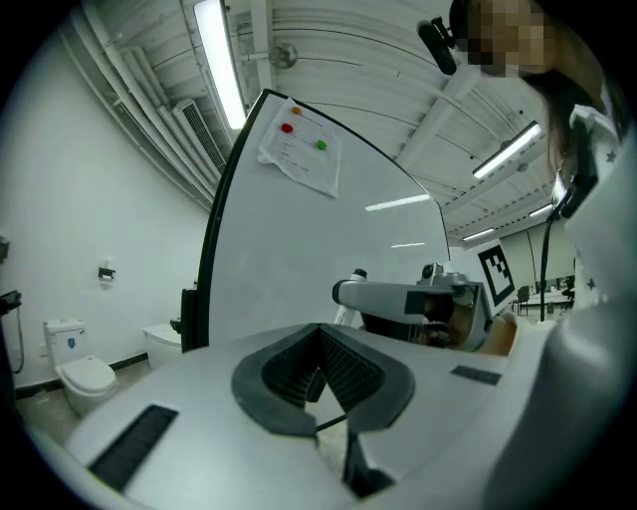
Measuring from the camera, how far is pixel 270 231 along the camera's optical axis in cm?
25.5

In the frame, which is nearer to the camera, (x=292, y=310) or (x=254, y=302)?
(x=254, y=302)

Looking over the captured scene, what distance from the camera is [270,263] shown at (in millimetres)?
247

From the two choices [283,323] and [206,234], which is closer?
[206,234]

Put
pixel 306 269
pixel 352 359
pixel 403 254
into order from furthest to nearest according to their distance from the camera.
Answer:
pixel 403 254, pixel 306 269, pixel 352 359

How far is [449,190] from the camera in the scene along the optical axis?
88.69 inches

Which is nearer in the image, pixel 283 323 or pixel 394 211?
pixel 283 323

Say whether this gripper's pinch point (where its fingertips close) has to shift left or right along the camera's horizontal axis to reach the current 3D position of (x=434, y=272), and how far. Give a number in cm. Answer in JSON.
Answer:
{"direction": "right", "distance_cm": 12.7}

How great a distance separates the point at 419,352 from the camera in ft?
0.188

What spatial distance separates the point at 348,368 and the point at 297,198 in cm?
28.8

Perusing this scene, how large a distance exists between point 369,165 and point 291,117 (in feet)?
0.951

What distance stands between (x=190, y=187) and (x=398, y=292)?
9.182 feet

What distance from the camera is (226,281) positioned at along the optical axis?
20.7 cm

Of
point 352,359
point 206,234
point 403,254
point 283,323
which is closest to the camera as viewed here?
point 352,359

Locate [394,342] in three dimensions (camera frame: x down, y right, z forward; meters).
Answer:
(0.050, 0.042, 0.072)

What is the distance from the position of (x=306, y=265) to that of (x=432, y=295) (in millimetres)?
210

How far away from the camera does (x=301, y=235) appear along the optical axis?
0.284 metres

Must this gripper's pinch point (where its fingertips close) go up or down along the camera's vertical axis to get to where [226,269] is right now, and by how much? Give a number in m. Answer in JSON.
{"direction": "up", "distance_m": 0.029}

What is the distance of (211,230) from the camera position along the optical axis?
20.4cm

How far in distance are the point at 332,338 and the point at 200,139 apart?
215.2 cm

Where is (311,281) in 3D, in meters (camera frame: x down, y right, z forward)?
(0.053, -0.015, 0.280)

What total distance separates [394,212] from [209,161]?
2.200 meters

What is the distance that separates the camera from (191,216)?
195.8cm

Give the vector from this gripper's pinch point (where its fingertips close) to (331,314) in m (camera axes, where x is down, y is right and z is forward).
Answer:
(0.070, 0.018, 0.181)

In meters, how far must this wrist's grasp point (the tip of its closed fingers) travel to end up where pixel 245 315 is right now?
0.166

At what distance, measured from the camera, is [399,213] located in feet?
1.630

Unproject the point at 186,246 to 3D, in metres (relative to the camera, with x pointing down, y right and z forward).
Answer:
(-0.106, -2.044, 1.884)
